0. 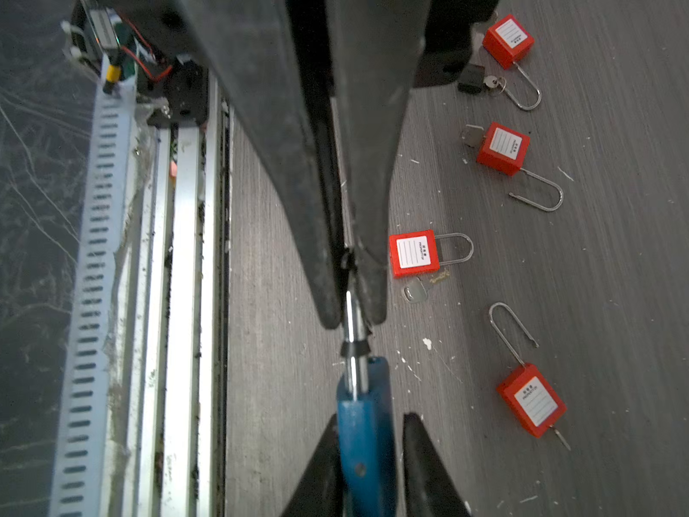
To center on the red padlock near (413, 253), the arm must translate right.
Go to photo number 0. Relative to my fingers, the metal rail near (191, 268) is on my left.
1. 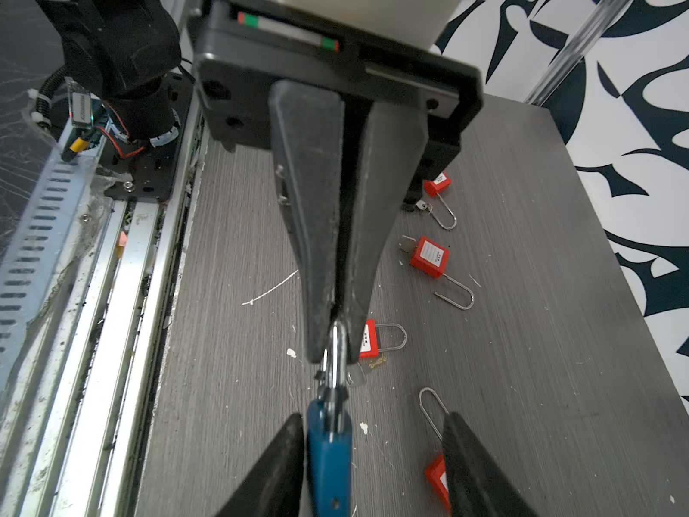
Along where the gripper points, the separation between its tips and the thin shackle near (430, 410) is 162mm.
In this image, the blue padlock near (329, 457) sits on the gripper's left.
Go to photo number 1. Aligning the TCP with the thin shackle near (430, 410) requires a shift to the right.
